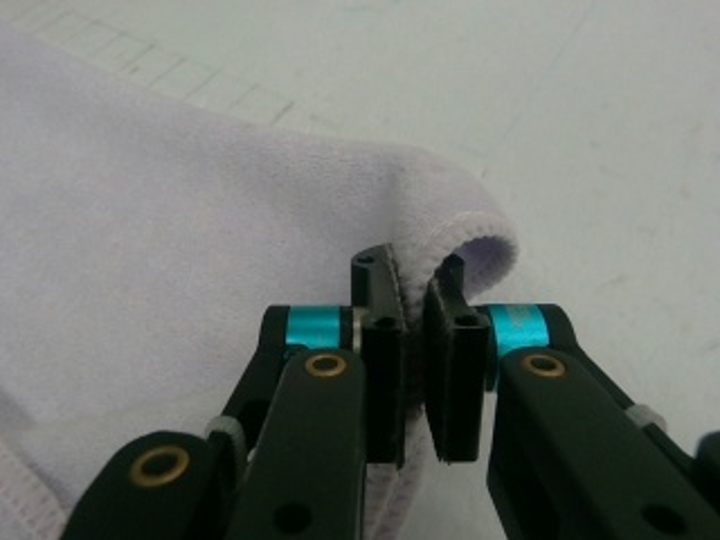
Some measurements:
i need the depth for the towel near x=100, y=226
16.2 cm.

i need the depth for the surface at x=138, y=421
11.0 cm.

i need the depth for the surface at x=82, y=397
11.9 cm.

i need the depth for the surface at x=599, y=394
6.4 cm.

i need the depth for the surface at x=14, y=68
20.2 cm.

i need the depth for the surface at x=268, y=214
15.6 cm.

